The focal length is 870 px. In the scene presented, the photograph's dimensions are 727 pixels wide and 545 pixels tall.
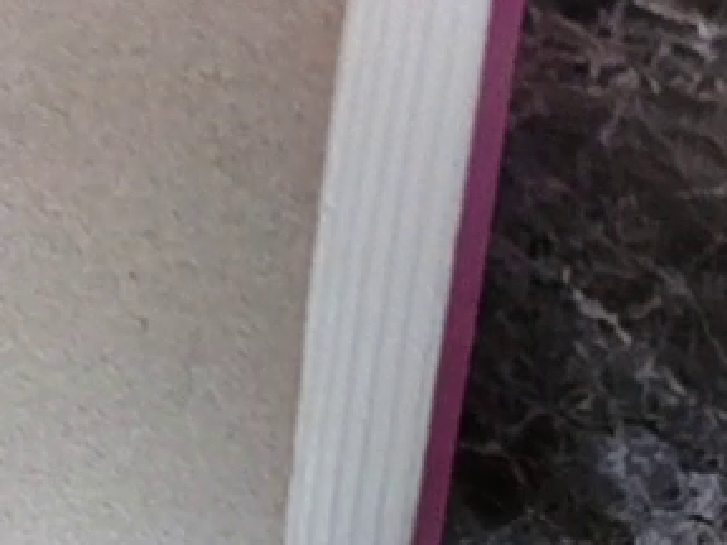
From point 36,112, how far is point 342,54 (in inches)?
1.72

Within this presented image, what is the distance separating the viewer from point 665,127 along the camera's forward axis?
0.312 feet

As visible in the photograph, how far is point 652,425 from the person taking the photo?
9.9 cm

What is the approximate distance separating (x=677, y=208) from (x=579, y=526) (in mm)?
41

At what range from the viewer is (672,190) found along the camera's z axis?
95 mm

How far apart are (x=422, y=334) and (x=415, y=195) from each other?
0.048 feet

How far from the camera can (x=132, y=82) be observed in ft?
0.339

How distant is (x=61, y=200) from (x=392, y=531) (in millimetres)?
59

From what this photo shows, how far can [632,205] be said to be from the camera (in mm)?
97

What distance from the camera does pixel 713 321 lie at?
0.313 feet

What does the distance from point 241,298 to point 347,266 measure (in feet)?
0.056

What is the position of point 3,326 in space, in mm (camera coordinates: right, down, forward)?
(-49, 6, 112)

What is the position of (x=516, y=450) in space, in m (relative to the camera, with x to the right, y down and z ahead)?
(0.019, 0.022, 0.104)

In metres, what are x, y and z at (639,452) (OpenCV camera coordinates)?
(0.033, 0.022, 0.099)

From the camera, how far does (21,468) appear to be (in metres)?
0.113

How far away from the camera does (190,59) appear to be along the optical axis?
0.101 metres

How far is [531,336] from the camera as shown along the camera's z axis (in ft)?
0.336

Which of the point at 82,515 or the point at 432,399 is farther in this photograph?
the point at 82,515
